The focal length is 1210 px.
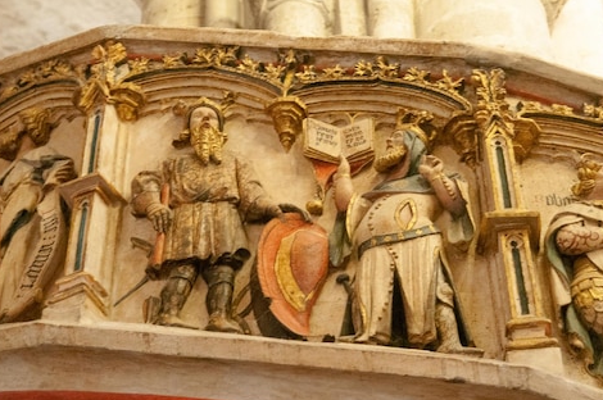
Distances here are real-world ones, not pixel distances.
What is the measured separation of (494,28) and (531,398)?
10.5ft

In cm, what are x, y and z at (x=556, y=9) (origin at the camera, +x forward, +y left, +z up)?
(740, -155, 116)

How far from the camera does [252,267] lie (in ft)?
15.3

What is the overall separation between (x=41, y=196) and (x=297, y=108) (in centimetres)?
112

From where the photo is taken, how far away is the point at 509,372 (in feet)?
13.1

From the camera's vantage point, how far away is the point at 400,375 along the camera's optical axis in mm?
4023

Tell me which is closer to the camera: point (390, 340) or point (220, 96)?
point (390, 340)

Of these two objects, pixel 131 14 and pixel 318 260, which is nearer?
pixel 318 260

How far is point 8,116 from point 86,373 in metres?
1.65

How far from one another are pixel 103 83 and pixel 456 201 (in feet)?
5.16

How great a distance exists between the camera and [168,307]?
4.49 metres

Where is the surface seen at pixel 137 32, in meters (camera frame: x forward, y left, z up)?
(5.31, 0.72, 0.73)

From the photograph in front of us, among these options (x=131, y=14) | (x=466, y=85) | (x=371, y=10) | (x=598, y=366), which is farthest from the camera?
(x=131, y=14)

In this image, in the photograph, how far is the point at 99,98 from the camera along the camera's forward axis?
5.11 meters

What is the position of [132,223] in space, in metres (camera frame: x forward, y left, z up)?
(4.84, 0.67, -0.09)

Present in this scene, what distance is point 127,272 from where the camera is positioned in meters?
4.71

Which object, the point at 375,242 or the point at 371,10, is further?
the point at 371,10

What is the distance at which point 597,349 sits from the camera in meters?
4.35

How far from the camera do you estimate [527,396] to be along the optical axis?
4.00 m

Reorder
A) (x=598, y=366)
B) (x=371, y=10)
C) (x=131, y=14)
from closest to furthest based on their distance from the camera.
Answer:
(x=598, y=366)
(x=371, y=10)
(x=131, y=14)

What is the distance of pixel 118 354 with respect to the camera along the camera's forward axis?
4.18 meters

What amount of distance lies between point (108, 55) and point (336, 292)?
60.4 inches

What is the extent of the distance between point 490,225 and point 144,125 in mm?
1577
